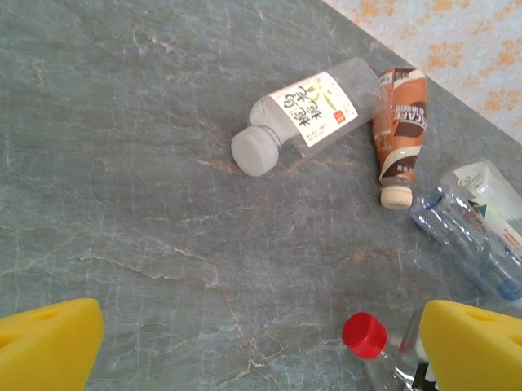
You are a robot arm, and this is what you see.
[request] Trimming one side off the image so that the red cap located at (364, 336) is cut out, which side goes, the left or right? Answer in JSON.
[reply] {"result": "right"}
[request] If I flick the cream cap located at (396, 197) sideways toward whichever left-or-right border of the image is closest, does it go right or left? Answer in JSON.
[reply] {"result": "right"}
[request] Which is safer from a crop that removes the bottom part of the photo, the red cap located at (364, 336) or the cream cap located at (396, 197)? Answer in JSON.
[reply] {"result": "the cream cap"}
[request] If the photo were flipped vertically, which side would the red cap located at (364, 336) be on, left or right? Answer in JSON.
[reply] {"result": "right"}
